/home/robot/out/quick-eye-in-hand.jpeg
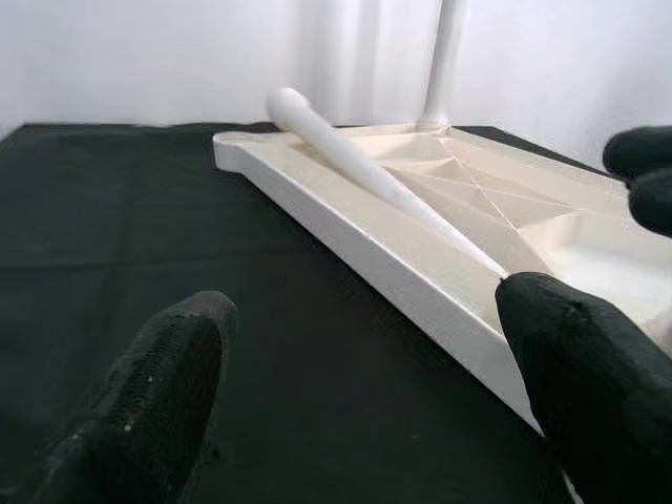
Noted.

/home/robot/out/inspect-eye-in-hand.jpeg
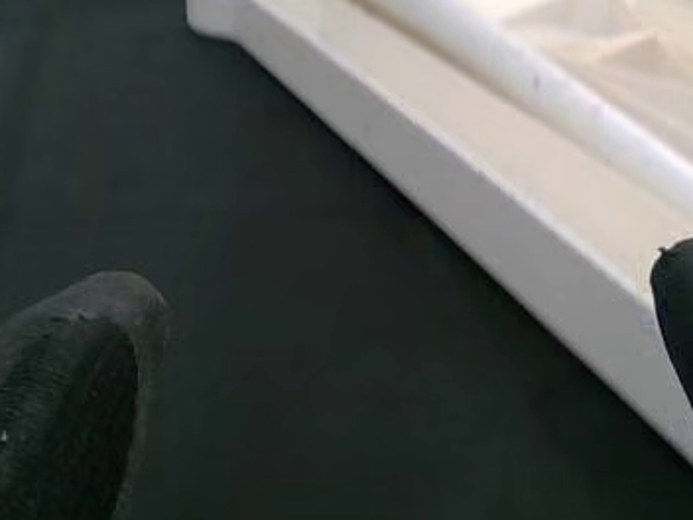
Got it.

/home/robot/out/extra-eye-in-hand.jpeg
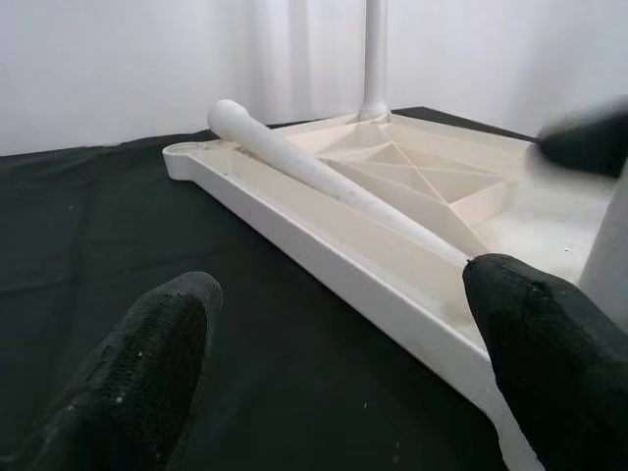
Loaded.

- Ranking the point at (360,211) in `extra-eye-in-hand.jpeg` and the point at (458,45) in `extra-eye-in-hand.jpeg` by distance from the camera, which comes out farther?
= point at (458,45) in `extra-eye-in-hand.jpeg`
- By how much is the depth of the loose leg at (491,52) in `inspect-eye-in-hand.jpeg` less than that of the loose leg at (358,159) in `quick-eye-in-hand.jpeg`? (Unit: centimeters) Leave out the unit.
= 10.6
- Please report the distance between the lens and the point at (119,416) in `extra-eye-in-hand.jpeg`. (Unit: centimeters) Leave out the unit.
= 5.7
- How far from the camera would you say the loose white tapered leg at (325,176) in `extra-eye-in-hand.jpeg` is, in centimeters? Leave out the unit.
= 29.5
